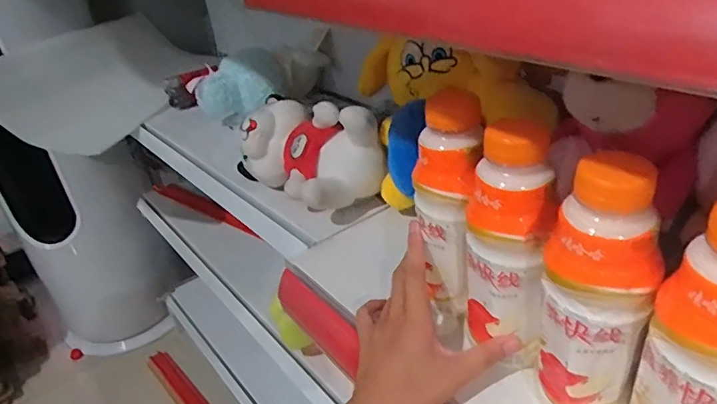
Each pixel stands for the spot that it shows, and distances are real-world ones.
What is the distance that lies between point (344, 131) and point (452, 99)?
245mm

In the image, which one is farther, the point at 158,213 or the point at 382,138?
the point at 158,213

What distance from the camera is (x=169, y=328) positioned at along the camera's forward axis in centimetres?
160.9

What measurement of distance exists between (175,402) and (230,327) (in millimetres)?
271

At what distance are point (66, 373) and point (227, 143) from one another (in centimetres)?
98.3

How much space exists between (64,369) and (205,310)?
422 mm

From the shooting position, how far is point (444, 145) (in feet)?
1.320

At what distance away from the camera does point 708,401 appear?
0.882 ft

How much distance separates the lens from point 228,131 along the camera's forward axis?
0.987 m

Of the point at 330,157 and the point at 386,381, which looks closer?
the point at 386,381

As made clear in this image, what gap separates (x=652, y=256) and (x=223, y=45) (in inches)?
51.48

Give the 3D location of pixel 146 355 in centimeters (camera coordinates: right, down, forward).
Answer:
(-65.2, 47.0, 160.2)

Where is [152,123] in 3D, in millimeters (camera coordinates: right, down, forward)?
(-428, -164, 1084)

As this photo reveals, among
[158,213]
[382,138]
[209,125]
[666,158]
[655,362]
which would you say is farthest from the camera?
[158,213]

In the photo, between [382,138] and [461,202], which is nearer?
[461,202]

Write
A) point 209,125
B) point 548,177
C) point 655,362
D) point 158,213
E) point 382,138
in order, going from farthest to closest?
point 158,213
point 209,125
point 382,138
point 548,177
point 655,362

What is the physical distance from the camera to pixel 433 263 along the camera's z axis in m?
0.449

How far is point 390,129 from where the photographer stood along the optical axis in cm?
57.1

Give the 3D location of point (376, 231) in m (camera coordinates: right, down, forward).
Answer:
(0.023, 0.036, 0.647)

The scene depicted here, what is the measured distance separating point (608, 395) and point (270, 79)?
0.730m

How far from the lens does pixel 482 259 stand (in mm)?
369

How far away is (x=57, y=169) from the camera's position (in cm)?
112.5

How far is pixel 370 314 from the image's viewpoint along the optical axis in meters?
0.460
